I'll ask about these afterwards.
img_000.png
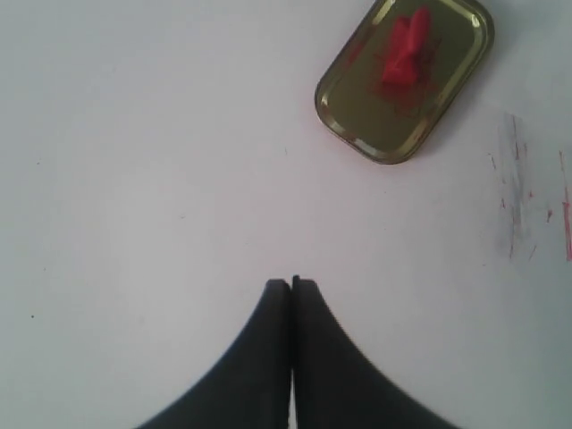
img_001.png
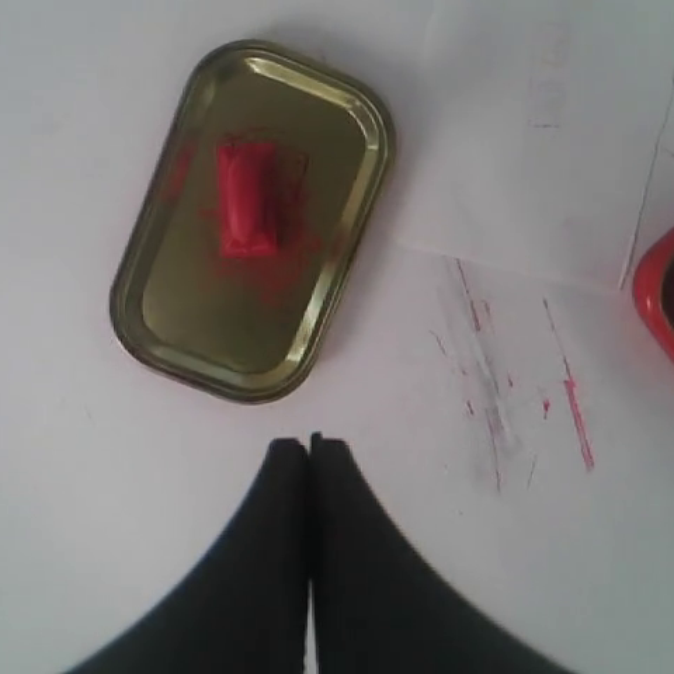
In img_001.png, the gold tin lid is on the left.
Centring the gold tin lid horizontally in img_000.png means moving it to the left.
